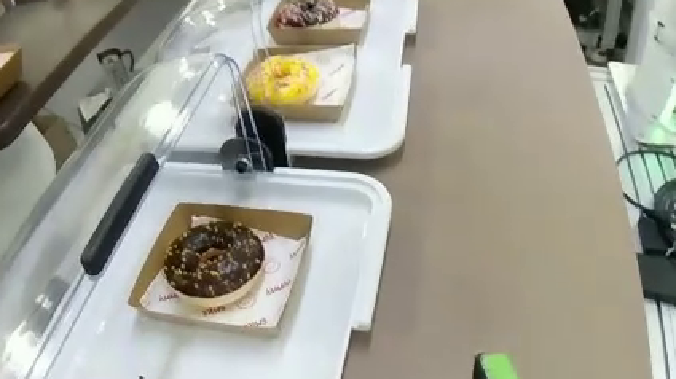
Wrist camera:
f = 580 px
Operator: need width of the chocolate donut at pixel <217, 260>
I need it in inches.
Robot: 3.5 in
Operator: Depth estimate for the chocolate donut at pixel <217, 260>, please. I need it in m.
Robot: 0.520 m
